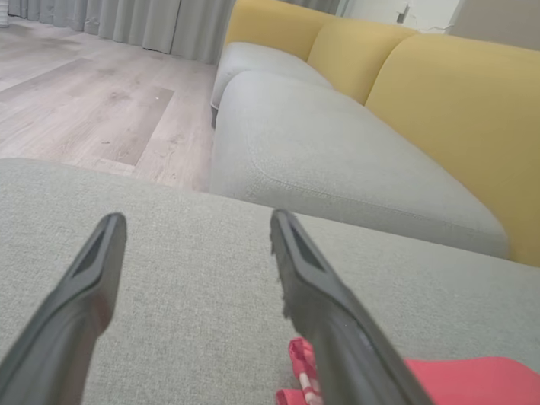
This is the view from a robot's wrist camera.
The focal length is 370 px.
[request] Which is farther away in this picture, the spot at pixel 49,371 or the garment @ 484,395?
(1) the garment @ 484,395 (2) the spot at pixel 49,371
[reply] (1) the garment @ 484,395
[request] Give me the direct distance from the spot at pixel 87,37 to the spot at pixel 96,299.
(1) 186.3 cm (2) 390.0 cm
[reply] (2) 390.0 cm
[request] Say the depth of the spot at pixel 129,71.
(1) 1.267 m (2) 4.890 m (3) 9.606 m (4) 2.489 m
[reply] (4) 2.489 m
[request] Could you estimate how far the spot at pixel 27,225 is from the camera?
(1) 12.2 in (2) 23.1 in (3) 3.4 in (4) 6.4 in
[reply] (1) 12.2 in
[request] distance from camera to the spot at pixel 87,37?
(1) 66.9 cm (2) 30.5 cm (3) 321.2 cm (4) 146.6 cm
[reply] (3) 321.2 cm
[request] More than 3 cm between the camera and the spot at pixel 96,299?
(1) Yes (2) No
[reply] (1) Yes
